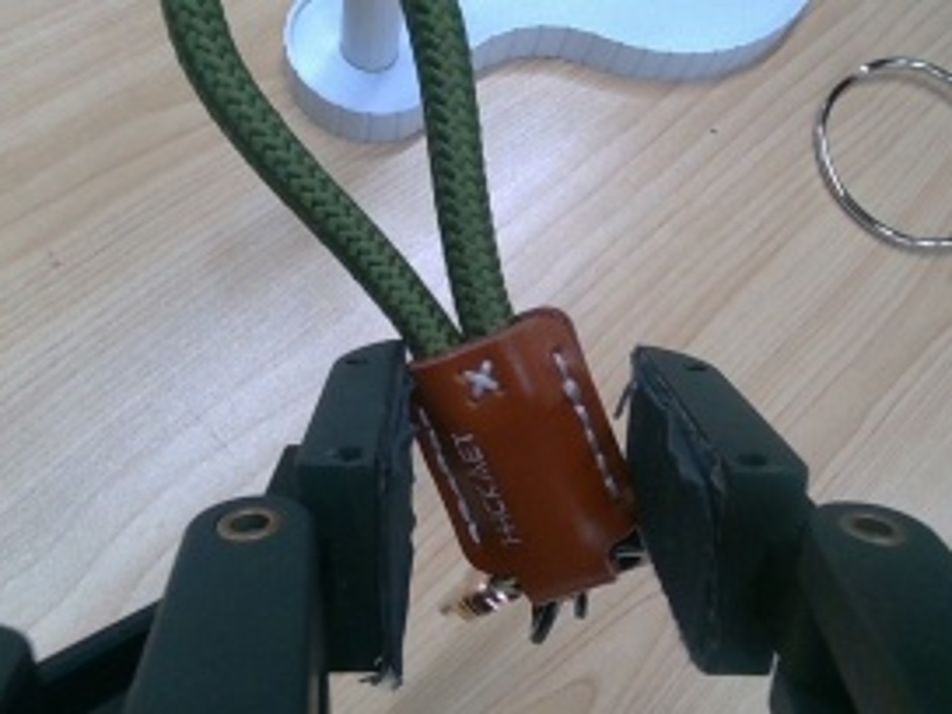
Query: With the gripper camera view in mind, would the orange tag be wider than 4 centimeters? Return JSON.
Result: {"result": false}
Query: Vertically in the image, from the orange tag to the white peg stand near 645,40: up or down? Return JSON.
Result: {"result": "up"}
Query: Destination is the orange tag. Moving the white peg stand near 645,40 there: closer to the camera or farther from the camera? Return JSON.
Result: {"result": "closer"}
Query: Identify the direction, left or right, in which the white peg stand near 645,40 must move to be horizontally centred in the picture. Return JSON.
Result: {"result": "left"}
